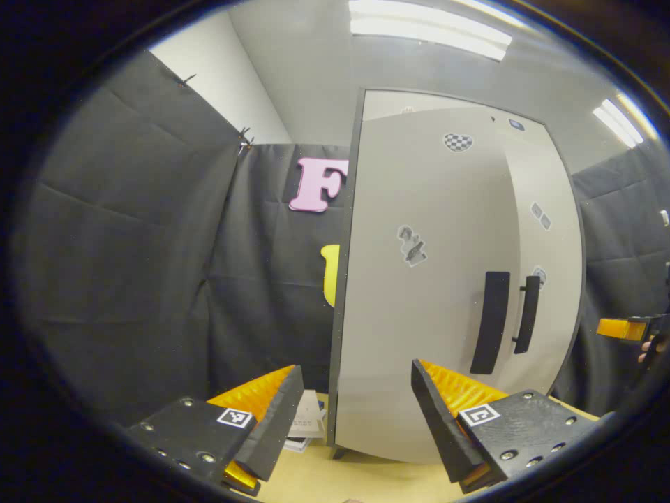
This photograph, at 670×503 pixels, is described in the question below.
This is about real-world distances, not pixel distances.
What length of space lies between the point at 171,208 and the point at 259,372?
90.6 cm

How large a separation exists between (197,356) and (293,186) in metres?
1.058

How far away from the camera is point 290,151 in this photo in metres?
1.135

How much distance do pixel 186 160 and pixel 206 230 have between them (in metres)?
0.400

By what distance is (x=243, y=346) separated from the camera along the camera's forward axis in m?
0.890

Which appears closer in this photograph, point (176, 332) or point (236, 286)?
point (176, 332)

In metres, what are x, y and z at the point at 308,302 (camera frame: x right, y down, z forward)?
(-0.119, 0.252, 0.938)

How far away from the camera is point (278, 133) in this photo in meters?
2.241

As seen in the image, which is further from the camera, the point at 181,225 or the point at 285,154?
the point at 285,154

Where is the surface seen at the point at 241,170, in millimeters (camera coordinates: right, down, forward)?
(-535, -513, 1104)

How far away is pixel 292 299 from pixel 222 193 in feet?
2.370

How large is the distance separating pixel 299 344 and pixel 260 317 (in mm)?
221

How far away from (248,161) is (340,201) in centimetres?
61.6

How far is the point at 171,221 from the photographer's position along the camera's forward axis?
725mm

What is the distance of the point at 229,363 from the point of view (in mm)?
859

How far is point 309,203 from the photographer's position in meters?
1.061

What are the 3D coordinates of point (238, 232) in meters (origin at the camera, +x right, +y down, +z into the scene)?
(-0.475, -0.107, 1.017)

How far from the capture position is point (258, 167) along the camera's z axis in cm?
110.9

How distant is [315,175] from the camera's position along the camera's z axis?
1.094m

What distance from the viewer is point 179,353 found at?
680mm
